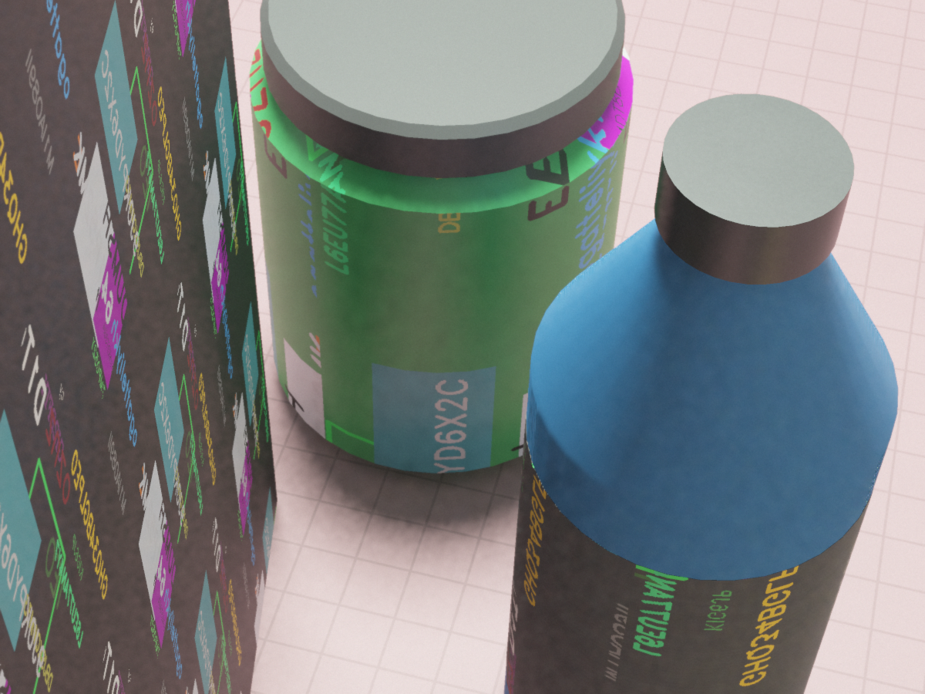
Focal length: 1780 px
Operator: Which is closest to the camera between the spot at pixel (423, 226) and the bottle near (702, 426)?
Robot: The bottle near (702, 426).
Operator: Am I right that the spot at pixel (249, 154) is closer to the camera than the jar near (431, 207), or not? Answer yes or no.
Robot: No
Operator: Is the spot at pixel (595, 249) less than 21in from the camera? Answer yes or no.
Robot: Yes
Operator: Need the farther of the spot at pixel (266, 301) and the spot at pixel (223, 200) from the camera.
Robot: The spot at pixel (266, 301) is further away.
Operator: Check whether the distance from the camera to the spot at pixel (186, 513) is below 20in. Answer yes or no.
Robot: Yes
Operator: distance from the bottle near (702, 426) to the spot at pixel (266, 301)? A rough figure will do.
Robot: Approximately 9in.
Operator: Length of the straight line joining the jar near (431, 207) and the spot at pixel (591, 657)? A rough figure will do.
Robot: My estimate is 4in.
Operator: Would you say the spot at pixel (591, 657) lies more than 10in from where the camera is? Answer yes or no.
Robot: Yes
